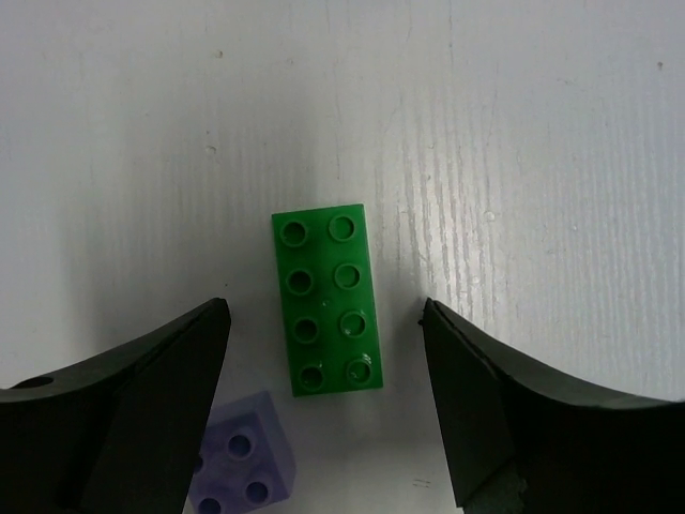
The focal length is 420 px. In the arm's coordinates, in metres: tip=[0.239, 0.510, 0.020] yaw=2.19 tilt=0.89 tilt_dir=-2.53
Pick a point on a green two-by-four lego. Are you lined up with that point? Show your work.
Green two-by-four lego: pixel (326, 302)
Where the gripper would land, going straight down: (325, 309)
Offset right in the image ≈ 0.002 m
Offset up in the image ≈ 0.004 m
Image right, in the arm's axes = (cos(yaw), sin(yaw)) = (cos(2.19), sin(2.19)) = (-0.580, 0.814)
Image up, in the arm's axes = (-sin(yaw), cos(yaw)) = (-0.814, -0.580)
Move = offset right × image right + offset up × image up = 0.002 × (-0.580, 0.814) + 0.004 × (-0.814, -0.580) = (-0.004, -0.001) m
New position = tip + move = (0.239, 0.510) + (-0.004, -0.001) = (0.235, 0.509) m
Length of the move = √((-0.004)² + (-0.001)²) = 0.004 m
Lined up (within 0.02 m)? 0.004 < 0.02, so yes
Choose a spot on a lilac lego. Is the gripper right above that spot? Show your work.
Lilac lego: pixel (238, 468)
Where the gripper would land, going straight down: (325, 309)
Offset right in the image ≈ -0.026 m
Offset up in the image ≈ -0.049 m
Image right, in the arm's axes = (cos(yaw), sin(yaw)) = (cos(2.19), sin(2.19)) = (-0.580, 0.814)
Image up, in the arm's axes = (-sin(yaw), cos(yaw)) = (-0.814, -0.580)
Move = offset right × image right + offset up × image up = -0.026 × (-0.580, 0.814) + (-0.049) × (-0.814, -0.580) = (0.055, 0.007) m
New position = tip + move = (0.239, 0.510) + (0.055, 0.007) = (0.294, 0.517) m
Length of the move = √(0.055² + 0.007²) = 0.055 m
Lined up (within 0.02 m)? 0.055 ≥ 0.02, so no
